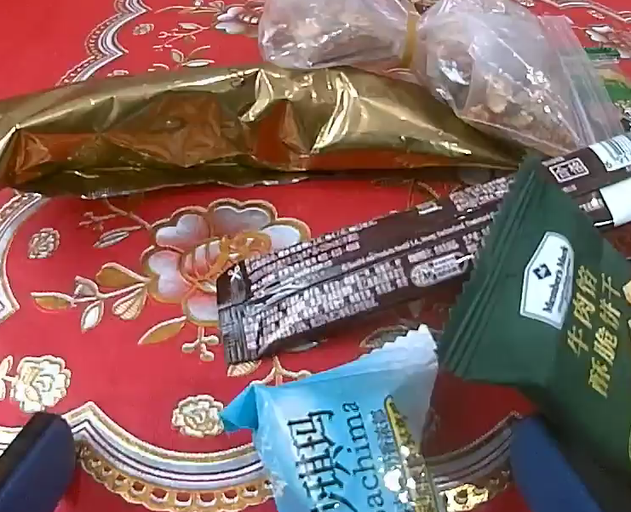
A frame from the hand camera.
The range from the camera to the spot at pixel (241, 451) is 11.0 centimeters.
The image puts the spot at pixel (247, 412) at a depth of 11.0 centimeters.
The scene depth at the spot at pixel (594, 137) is 12.7 centimeters.
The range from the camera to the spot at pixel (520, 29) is 14.0 centimeters.
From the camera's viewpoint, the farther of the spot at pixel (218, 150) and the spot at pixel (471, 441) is the spot at pixel (218, 150).
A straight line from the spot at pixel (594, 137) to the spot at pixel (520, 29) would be 4.1 centimeters long.
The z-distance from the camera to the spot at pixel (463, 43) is 13.9 centimeters.
